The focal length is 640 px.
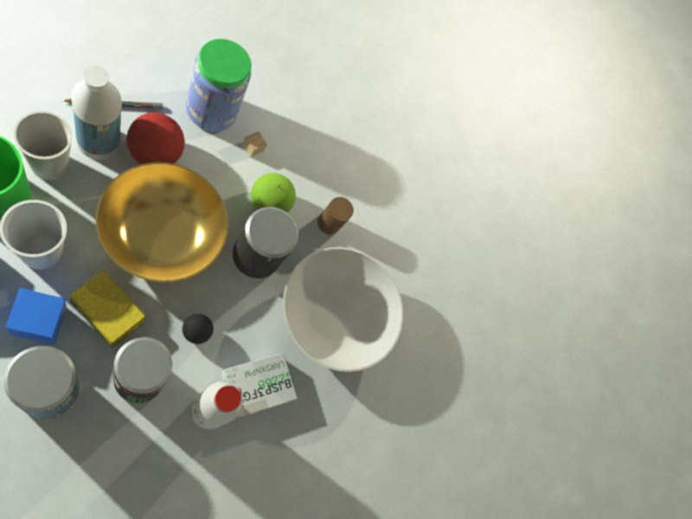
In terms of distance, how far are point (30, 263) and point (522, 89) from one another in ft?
3.077

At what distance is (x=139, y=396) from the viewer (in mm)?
772

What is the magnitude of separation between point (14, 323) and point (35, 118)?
0.885 feet

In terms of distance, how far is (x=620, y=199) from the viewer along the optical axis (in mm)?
1257

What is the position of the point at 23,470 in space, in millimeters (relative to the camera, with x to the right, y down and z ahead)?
(-395, 259, 781)

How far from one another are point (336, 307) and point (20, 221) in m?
0.452

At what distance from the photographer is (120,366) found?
0.740 meters

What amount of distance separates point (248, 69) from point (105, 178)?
26.2 cm

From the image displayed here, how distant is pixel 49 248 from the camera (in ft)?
2.842

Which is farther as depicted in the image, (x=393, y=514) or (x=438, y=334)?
(x=438, y=334)

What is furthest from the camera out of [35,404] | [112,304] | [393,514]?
[393,514]

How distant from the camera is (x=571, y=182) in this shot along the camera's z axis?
122.7 centimetres

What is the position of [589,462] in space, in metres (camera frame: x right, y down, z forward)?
(0.402, 0.335, 1.051)

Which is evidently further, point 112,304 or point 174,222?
point 174,222

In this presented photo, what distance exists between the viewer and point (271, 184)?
3.092ft

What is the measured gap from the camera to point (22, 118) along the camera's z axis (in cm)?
82.3

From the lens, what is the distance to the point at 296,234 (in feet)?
2.882

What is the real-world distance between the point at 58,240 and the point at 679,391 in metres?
1.072

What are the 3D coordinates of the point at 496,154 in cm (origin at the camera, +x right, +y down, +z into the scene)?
(28.1, -19.6, 118.6)

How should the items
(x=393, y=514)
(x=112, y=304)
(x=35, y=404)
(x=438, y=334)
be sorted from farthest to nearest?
(x=438, y=334)
(x=393, y=514)
(x=112, y=304)
(x=35, y=404)

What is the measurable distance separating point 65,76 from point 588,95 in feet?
3.255

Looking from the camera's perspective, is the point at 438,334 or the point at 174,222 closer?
the point at 174,222

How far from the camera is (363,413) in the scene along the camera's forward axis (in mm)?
947
